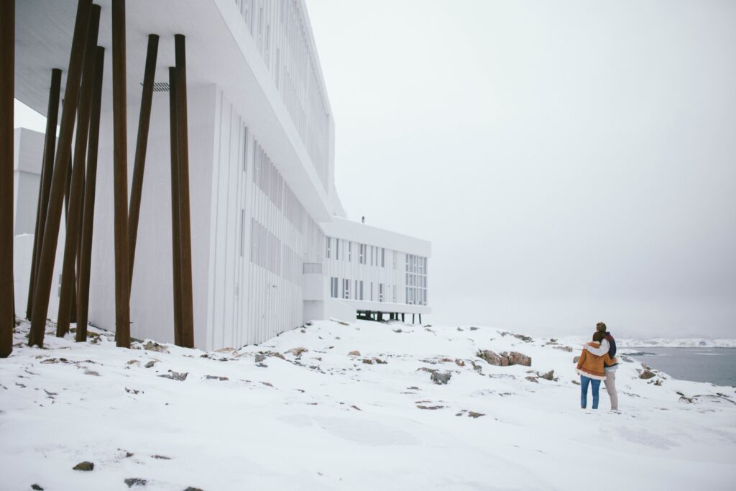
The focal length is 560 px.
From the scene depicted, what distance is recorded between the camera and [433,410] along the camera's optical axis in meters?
8.75

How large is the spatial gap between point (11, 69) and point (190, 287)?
562 centimetres

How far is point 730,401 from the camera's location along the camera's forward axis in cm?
1381

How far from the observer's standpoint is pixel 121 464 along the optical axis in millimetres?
4000

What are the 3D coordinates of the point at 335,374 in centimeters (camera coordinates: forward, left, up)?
(1227, 72, -284)

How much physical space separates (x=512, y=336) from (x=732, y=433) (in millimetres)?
20530

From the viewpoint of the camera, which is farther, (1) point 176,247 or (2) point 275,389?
(1) point 176,247

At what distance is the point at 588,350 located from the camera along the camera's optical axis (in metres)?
10.9

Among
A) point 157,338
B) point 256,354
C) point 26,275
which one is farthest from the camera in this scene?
point 26,275

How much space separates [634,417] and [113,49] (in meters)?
11.4

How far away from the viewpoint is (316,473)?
14.5ft

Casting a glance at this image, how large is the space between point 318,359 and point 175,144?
6.41 m

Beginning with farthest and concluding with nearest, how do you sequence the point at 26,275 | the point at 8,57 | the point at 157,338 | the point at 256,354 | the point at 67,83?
the point at 26,275 > the point at 157,338 > the point at 256,354 > the point at 67,83 > the point at 8,57

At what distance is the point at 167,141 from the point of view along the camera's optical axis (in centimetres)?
1459

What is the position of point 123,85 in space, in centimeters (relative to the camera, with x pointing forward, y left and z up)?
(993, 437, 285)

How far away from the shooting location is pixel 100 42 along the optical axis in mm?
12086

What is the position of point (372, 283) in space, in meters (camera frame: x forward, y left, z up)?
(39.66, -0.33, -2.72)

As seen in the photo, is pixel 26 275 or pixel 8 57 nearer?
pixel 8 57

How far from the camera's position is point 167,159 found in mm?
14539

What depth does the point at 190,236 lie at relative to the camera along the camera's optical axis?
38.3 ft

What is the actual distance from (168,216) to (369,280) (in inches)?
1020

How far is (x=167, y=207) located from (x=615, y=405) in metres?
11.3

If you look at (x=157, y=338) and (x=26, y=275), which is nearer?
(x=157, y=338)
